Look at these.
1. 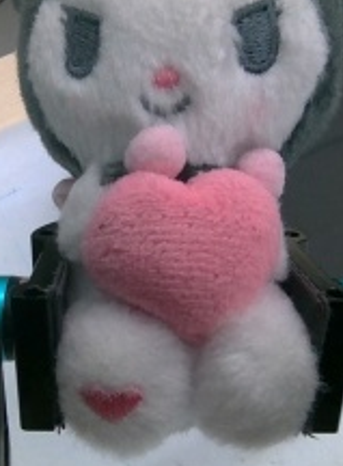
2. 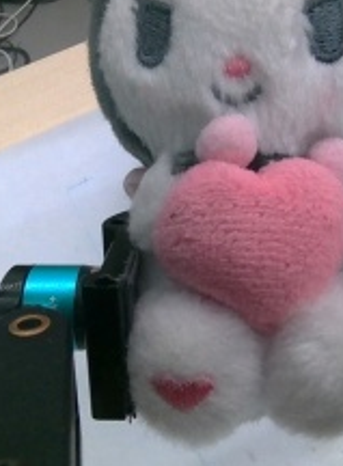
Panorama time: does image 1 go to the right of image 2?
yes
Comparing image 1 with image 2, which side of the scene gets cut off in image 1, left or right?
left
